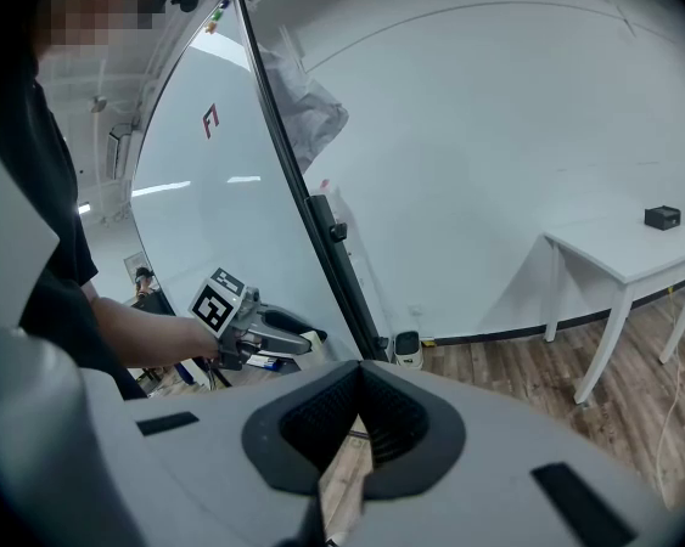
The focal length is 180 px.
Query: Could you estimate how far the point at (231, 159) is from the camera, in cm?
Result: Roughly 27.7 centimetres.
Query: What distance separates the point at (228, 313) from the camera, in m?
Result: Roughly 0.236 metres.
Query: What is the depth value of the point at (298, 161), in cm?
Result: Roughly 26.1 centimetres.
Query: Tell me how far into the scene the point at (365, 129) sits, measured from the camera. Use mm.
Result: Roughly 906 millimetres.
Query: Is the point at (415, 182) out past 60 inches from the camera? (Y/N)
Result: N.
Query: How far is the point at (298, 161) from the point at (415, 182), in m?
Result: Roughly 0.881 metres.
